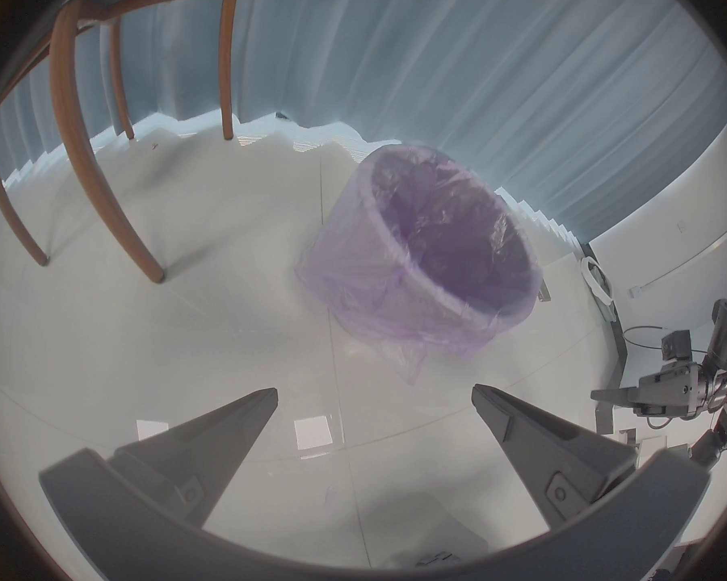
the surface at (257, 131) distance from viewpoint	0.48 m.
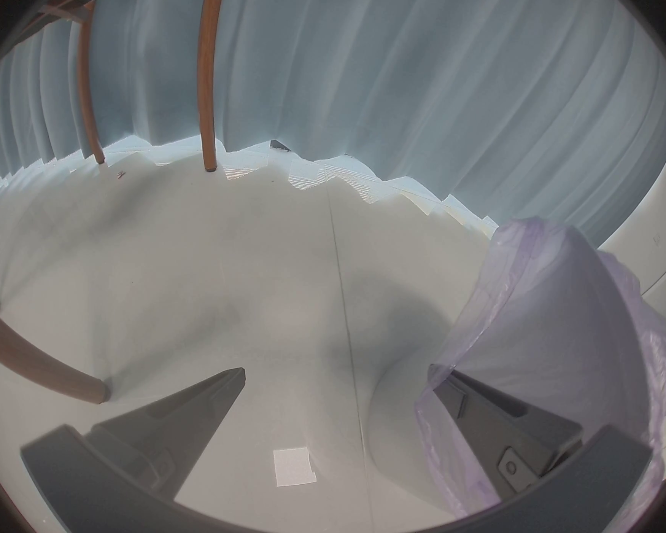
the surface at (216, 131) distance from viewpoint	0.33 m.
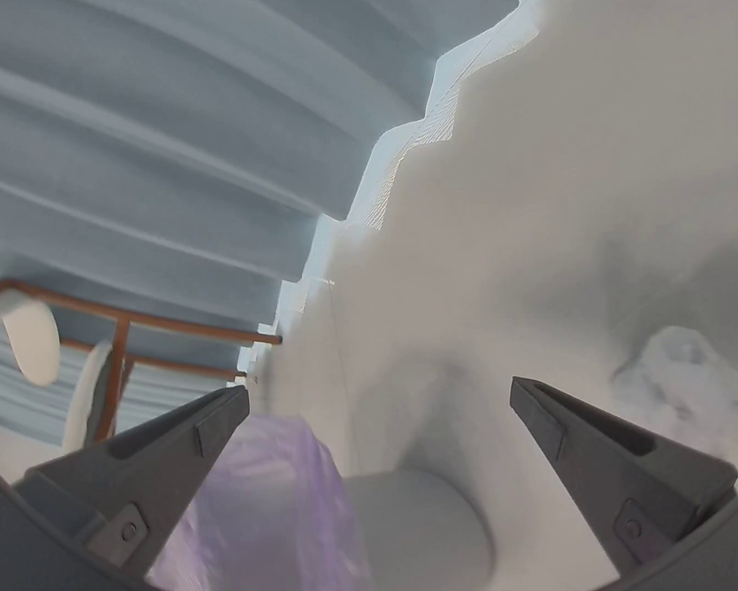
the surface at (334, 345) distance from viewpoint	0.52 m.
